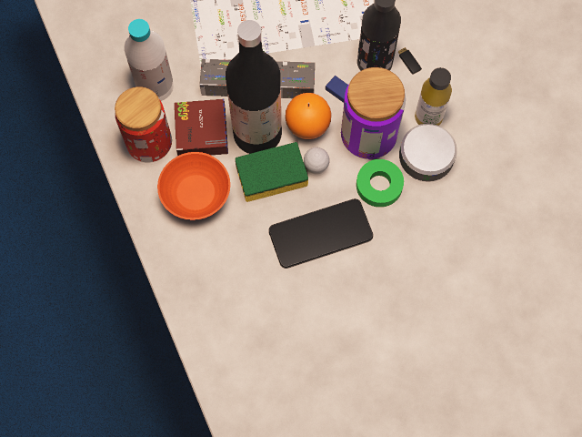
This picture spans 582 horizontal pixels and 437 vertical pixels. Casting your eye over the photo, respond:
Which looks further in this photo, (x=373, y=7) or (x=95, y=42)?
(x=95, y=42)

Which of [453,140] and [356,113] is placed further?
[453,140]

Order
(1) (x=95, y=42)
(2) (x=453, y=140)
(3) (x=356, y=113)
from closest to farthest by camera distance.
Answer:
(3) (x=356, y=113) < (2) (x=453, y=140) < (1) (x=95, y=42)

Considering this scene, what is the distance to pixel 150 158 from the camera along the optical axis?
4.733 ft

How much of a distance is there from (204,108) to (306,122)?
0.163 metres

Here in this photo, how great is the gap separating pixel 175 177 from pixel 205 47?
0.235 meters

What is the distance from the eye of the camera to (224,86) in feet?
4.820

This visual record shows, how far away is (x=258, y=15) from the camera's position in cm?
155.0

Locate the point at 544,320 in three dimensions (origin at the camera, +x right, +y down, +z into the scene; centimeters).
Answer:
(36.8, 14.7, 137.4)

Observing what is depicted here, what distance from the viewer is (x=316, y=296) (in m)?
1.387

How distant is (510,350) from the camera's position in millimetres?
1358

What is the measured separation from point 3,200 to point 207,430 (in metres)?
0.765

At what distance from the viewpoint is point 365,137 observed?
1.388 metres

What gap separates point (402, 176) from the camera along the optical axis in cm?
143.2

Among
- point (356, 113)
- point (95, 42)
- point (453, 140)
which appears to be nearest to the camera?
point (356, 113)

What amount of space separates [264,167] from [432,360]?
0.378 meters

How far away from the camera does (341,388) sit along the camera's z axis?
4.398 feet

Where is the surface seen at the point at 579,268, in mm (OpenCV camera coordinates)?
(427, 73, 1401)

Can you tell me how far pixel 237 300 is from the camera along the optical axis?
4.543 ft

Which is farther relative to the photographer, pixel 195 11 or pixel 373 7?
pixel 195 11

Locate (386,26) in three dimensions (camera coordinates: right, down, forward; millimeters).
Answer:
(139, -279, 1382)

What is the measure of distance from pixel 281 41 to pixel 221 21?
0.345ft

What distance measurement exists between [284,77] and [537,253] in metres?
0.469
